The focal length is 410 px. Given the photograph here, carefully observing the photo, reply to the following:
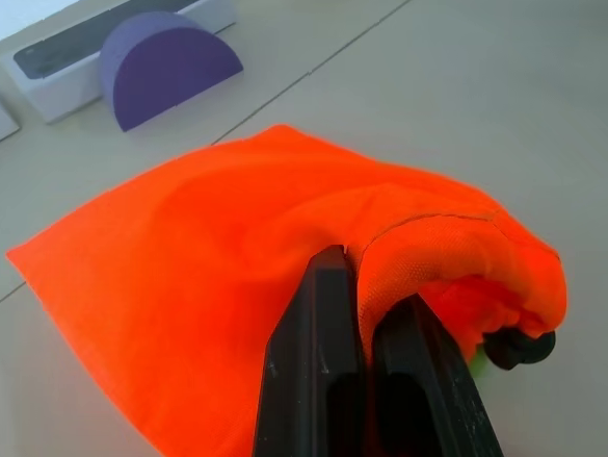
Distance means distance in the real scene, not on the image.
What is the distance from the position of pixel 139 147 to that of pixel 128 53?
0.186 feet

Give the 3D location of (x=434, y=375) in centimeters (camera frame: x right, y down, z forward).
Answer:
(1.9, 2.2, 6.0)

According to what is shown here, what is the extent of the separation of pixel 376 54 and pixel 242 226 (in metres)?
0.194

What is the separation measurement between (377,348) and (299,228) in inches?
1.81

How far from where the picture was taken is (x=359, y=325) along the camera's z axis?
65 mm

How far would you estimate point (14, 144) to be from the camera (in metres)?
0.305

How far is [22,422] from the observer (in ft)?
0.522

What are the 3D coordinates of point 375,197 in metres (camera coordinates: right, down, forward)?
(0.015, -0.007, 0.087)

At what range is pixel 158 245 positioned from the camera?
0.132 m

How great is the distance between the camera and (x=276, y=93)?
10.64 inches

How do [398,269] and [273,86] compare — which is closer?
[398,269]

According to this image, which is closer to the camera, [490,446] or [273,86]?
[490,446]

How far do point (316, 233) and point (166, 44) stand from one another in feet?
0.719

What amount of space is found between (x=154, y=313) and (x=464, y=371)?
0.092 m

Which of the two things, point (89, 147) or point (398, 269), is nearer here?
point (398, 269)

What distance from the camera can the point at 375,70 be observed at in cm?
26.3

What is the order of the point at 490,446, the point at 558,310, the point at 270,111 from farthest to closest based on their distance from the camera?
the point at 270,111 > the point at 558,310 > the point at 490,446

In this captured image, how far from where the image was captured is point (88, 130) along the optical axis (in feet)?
0.962

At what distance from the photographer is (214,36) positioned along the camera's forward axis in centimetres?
27.2

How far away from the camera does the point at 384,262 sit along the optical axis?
6.6cm

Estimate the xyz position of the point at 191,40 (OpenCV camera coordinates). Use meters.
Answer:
(-0.073, -0.122, 0.265)

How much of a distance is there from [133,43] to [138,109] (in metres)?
0.042

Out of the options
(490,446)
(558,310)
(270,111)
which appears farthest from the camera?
(270,111)
